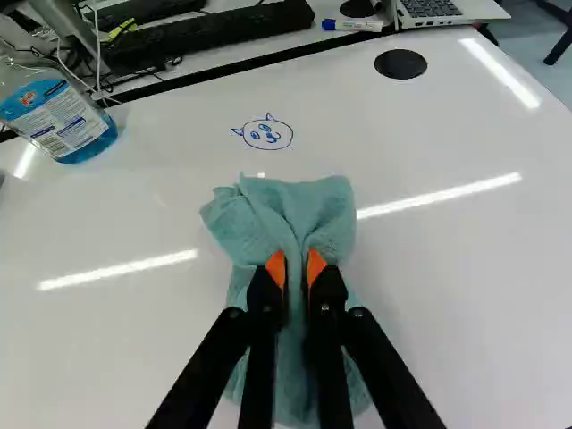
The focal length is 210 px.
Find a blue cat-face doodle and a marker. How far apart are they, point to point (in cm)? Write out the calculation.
Blue cat-face doodle: at (266, 134), depth: about 33.9 cm
Marker: at (328, 24), depth: about 42.7 cm
Difference in the image plane: about 28.6 cm
Depth difference = 42.7 - 33.9 = 8.8 cm
Total distance = sqrt(difference in the image plane^2 + depth difference^2) = sqrt(28.6^2 + 8.8^2) = 29.9 cm
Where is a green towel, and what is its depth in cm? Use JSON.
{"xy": [256, 218], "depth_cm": 18.5}
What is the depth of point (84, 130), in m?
0.327
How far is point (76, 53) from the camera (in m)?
0.388
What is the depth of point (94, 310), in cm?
24.7
